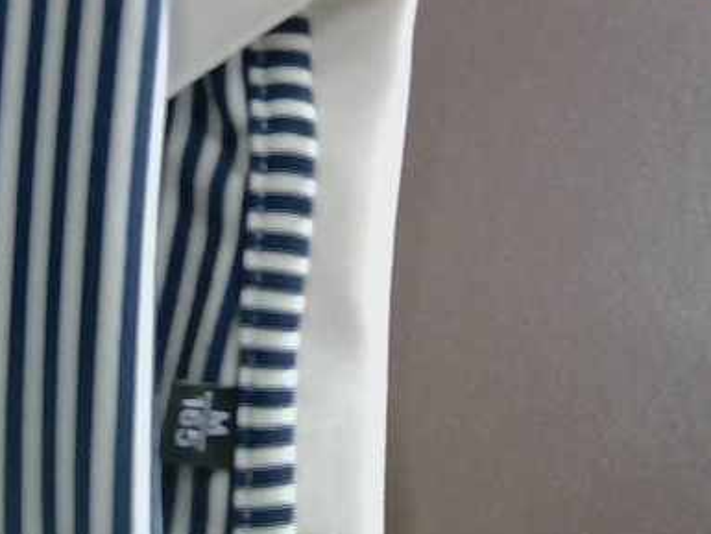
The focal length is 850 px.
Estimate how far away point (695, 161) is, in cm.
19.4
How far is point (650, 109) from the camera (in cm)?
18.9
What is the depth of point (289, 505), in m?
0.151
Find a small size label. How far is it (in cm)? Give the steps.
Location: (202, 411)
Opposite edges: (195, 464), (204, 385)
Span in pixels = √((204 − 195)² + (464 − 385)²) = 80 px
Actual span ≈ 1.4 cm
Depth = focal length × actual span / span in pixels = 850 × 1.4 / 80 = 14.9 cm
